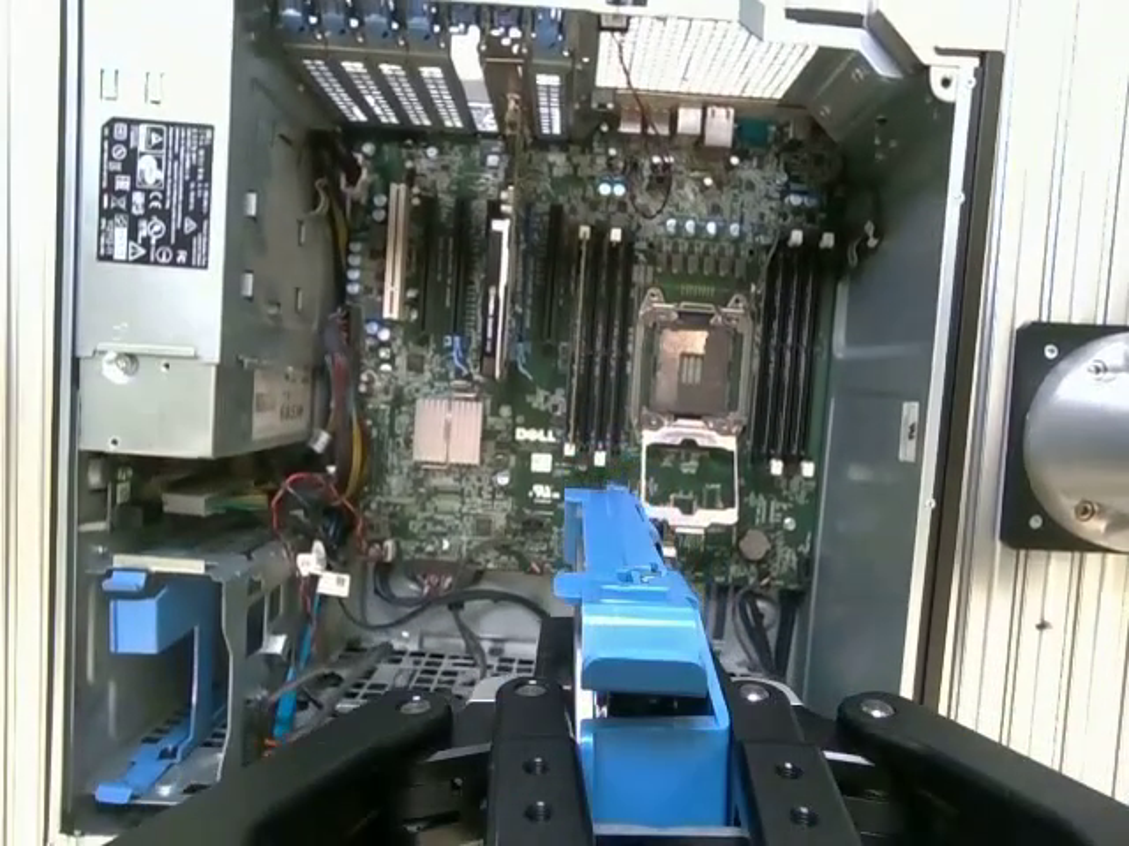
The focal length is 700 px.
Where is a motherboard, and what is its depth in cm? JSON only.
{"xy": [597, 312], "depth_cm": 46.3}
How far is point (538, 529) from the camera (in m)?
0.478
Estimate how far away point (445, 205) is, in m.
0.462
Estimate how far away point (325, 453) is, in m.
0.466
